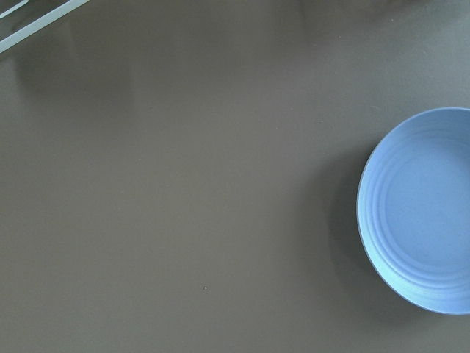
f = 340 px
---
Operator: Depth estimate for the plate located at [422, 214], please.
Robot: roughly 15.4 inches
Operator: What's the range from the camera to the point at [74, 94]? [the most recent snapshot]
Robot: roughly 14.8 inches
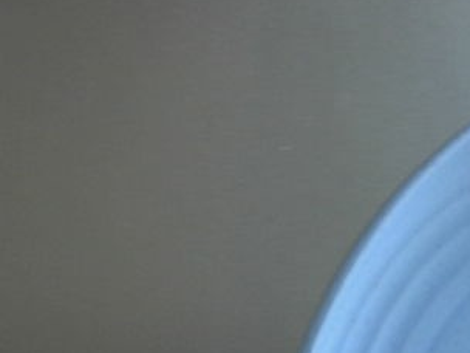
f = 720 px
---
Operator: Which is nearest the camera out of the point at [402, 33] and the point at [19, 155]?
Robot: the point at [19, 155]
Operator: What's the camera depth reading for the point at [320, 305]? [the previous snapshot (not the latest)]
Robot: roughly 15.0 inches
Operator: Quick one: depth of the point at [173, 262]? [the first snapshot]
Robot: roughly 14.7 inches
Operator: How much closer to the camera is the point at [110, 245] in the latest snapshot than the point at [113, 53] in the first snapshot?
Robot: 6.6 inches
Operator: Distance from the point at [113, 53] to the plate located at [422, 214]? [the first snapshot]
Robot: roughly 15.5 inches
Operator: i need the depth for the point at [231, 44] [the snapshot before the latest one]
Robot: roughly 15.4 inches
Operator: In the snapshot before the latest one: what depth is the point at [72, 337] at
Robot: roughly 14.2 inches
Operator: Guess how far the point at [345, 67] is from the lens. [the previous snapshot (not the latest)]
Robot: roughly 15.7 inches
